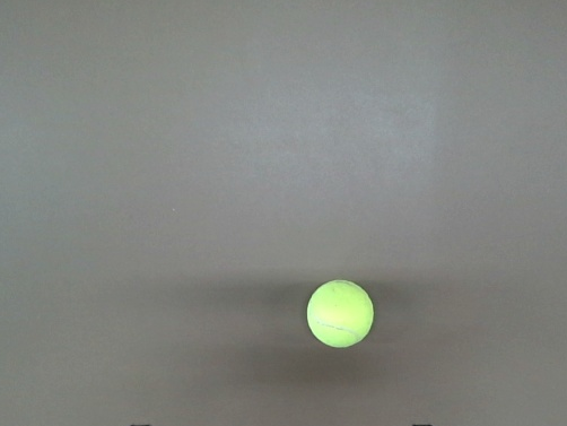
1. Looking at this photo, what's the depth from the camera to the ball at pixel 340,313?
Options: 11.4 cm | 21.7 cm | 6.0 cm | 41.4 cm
41.4 cm
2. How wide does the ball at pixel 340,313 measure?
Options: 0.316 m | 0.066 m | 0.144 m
0.066 m
